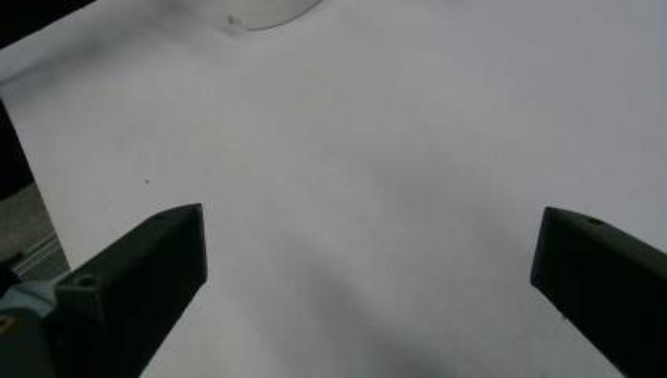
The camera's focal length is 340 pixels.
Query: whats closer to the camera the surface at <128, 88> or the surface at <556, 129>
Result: The surface at <556, 129>
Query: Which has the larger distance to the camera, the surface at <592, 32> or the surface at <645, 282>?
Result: The surface at <592, 32>
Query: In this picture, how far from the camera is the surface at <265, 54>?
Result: Approximately 27.9 centimeters
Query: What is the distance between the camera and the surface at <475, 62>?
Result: Approximately 21.1 centimeters
